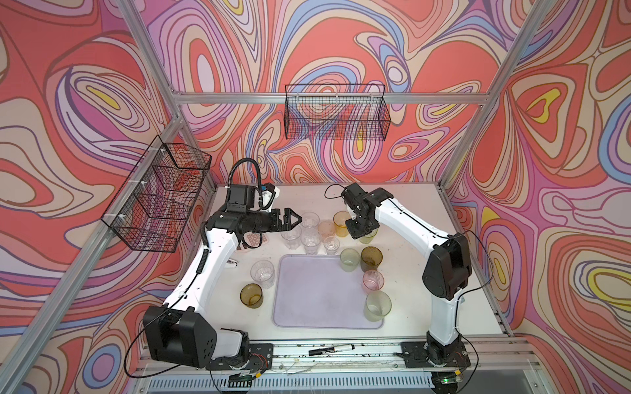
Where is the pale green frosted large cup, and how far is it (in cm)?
(378, 304), 83.7 cm
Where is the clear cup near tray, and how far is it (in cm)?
(263, 271), 91.6 cm
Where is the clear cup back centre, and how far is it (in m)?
(310, 220), 1.048 m
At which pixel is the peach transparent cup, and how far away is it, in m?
(326, 228), 1.006 m
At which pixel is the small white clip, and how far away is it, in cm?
(232, 264), 93.5 cm
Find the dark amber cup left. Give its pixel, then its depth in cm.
(251, 295), 85.7 cm
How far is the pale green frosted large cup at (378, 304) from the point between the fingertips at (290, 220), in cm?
42.2
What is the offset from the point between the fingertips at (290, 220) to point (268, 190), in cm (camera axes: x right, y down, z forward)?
-5.8, -9.2, -7.5
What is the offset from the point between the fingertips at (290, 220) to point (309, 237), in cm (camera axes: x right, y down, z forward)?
5.2, 7.9, 21.1
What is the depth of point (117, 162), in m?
0.677
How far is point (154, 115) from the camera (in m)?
0.832
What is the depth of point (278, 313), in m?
0.834
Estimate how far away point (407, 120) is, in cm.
101.2
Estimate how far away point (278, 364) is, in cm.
74.2
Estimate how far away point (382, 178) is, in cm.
125.8
